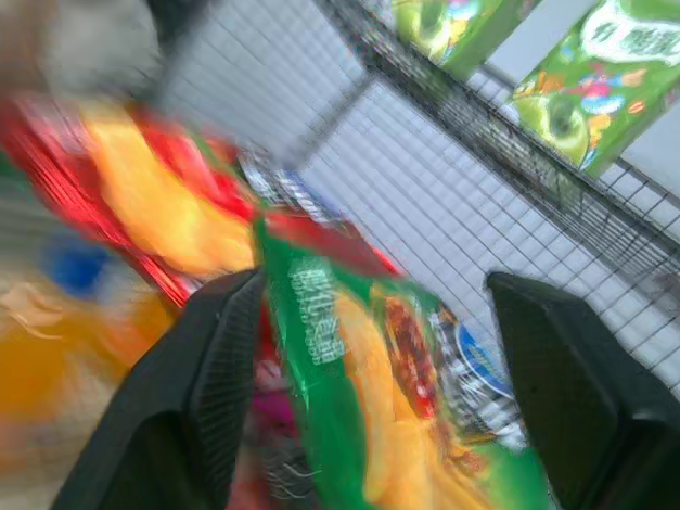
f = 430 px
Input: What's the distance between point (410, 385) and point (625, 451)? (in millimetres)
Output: 79
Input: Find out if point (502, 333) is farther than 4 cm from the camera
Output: Yes.
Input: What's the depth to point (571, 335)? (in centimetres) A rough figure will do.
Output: 7
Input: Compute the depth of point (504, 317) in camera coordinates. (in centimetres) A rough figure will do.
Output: 9
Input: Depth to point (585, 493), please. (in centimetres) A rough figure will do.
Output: 7
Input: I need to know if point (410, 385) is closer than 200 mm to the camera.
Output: Yes.
